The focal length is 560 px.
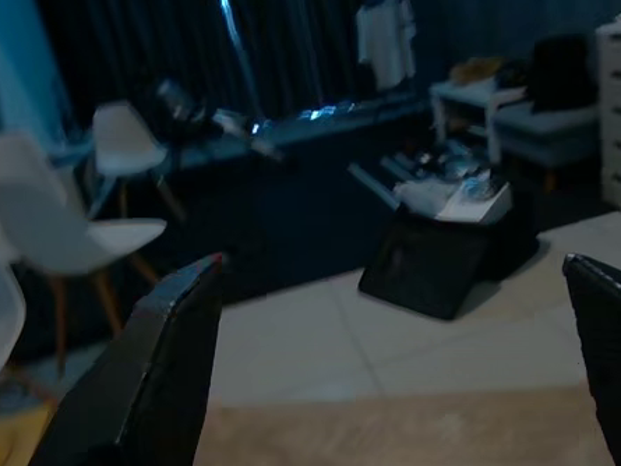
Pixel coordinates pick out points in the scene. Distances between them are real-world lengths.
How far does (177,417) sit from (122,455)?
0.013m

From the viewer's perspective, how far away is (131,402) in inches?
2.77

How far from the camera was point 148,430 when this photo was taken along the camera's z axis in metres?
0.071

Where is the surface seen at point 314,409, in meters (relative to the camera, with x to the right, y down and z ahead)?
(0.004, 0.138, 0.441)

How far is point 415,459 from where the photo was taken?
0.374 m

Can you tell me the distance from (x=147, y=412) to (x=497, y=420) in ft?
1.204

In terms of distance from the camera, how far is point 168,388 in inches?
3.05

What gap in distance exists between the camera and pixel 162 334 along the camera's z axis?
79mm

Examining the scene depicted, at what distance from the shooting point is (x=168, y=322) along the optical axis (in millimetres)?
81

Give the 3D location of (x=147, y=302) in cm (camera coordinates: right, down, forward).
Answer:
(-2.5, 1.1, 9.0)

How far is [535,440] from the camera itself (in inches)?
14.34

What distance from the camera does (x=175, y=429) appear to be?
78mm

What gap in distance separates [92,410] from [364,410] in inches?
14.97

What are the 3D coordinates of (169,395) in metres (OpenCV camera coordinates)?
(-0.019, 0.022, 0.078)

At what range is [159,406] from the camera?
0.075 meters
